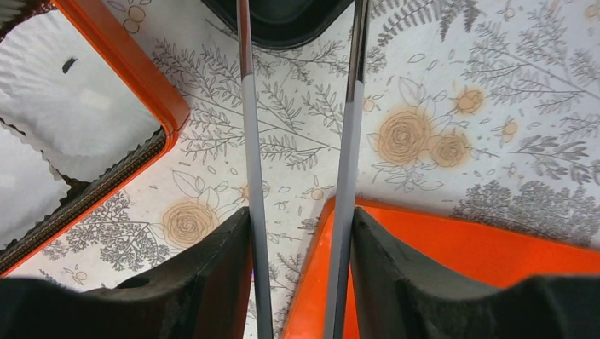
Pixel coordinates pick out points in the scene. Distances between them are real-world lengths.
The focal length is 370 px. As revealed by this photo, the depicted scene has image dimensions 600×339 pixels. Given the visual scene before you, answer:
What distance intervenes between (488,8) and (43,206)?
1.078 ft

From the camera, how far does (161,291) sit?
2.55 inches

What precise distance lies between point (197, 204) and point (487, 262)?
25.6cm

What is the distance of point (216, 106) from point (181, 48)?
42 mm

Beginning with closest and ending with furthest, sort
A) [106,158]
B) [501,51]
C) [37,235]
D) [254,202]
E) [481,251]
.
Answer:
[254,202], [37,235], [106,158], [501,51], [481,251]

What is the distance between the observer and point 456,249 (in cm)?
31.5

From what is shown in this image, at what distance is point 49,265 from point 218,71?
190 mm

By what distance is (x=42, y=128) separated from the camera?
0.228 meters

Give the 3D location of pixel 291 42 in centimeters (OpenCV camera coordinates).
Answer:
(-0.5, -7.5, 21.7)

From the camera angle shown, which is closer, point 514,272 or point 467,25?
point 467,25

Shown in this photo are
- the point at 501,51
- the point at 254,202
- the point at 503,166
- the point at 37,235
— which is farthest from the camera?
the point at 503,166

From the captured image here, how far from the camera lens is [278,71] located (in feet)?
0.806

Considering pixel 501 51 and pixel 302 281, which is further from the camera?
pixel 302 281

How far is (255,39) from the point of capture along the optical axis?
8.41 inches

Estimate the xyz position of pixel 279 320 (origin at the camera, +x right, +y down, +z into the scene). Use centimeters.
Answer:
(-1.7, 13.2, 32.0)

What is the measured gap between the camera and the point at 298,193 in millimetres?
279

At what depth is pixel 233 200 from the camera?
273mm

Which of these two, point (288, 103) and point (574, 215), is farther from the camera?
point (574, 215)

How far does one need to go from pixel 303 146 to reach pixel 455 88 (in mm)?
119

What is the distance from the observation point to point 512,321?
0.120 ft

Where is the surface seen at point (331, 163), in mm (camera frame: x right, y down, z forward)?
(24, -5, 274)

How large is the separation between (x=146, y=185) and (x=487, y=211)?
0.898 ft

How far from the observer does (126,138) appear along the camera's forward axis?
23.6 cm
